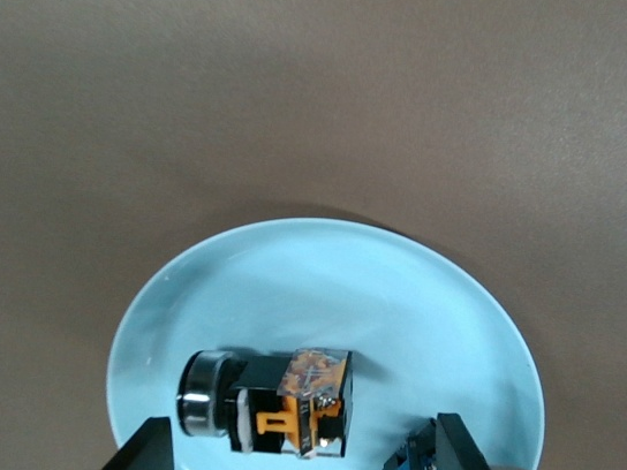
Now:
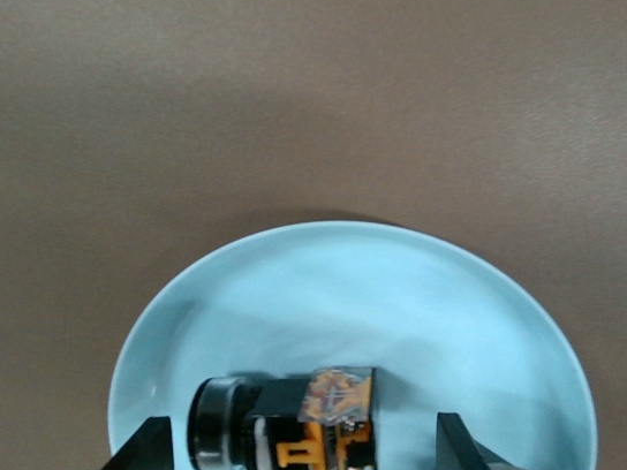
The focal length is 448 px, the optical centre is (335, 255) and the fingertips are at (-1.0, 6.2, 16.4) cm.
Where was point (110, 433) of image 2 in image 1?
[108, 393]
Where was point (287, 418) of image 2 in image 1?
[267, 391]
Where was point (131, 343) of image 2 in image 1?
[132, 315]
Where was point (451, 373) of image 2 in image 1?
[419, 360]
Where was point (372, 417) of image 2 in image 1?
[344, 395]
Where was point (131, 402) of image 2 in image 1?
[129, 367]
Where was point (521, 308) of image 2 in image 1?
[486, 307]
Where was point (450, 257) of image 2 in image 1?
[425, 257]
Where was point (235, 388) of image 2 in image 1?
[223, 361]
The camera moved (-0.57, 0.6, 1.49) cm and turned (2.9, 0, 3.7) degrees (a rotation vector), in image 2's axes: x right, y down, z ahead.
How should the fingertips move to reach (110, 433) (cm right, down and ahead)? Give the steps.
In image 1: (108, 393)
Lens distortion: small
Corrected for the turn = (108, 393) rotated by (-2.9, 0, -3.7) degrees = (114, 433)
Shift in x = 114 - 110 = 4 px, too small to triangulate
Estimated depth ≈ 17.5 cm
Right of the camera ≈ -8.9 cm
Down from the camera ≈ 7.1 cm
From the fingertips = (right, down, depth) - fingertips = (-8.9, 7.1, 17.5) - (-1.0, 6.2, 16.4) = (-7.9, 0.9, 1.1) cm
Would closing now pinch that exact spot? no
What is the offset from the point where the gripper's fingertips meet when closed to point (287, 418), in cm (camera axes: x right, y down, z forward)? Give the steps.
In image 1: (267, 391)
Lens distortion: small
Corrected for the turn = (267, 391) rotated by (-2.9, 0, -3.7) degrees = (276, 420)
Shift in x = 276 - 287 = -11 px
Pixels from centre = 276 - 335 = -59 px
Depth = (focal length × move right - pixels from centre × move ahead) / shift = (448 × (-0.57) - (-59) × 1.49) / (-11) = (-255.36 - (-87.91)) / (-11) = -167.45 / (-11) = 15.2 cm
Right of the camera = (x - centre x) × depth / focal length = (287 - 335) × 15.2 / 448 = -1.6 cm
Down from the camera = (y - centre y) × depth / focal length = (418 - 255) × 15.2 / 448 = 5.5 cm
From the fingertips = (right, down, depth) - fingertips = (-1.6, 5.5, 15.2) - (-1.0, 6.2, 16.4) = (-0.6, -0.7, -1.2) cm
Would closing now pinch that exact spot? yes
